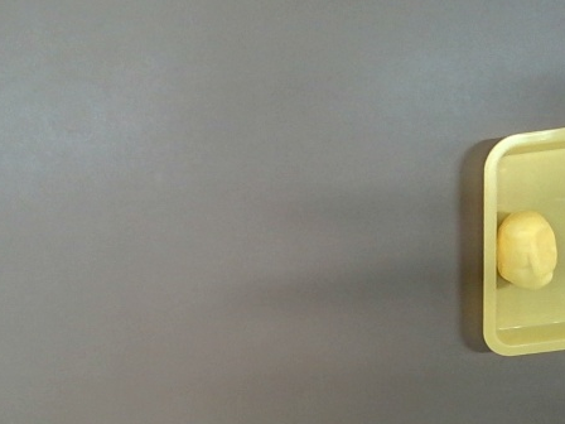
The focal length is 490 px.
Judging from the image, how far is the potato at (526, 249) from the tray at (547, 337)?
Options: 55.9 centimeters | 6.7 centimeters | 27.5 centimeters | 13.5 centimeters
13.5 centimeters
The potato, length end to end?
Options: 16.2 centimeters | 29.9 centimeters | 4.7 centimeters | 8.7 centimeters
8.7 centimeters
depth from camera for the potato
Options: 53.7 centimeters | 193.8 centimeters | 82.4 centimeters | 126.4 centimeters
53.7 centimeters
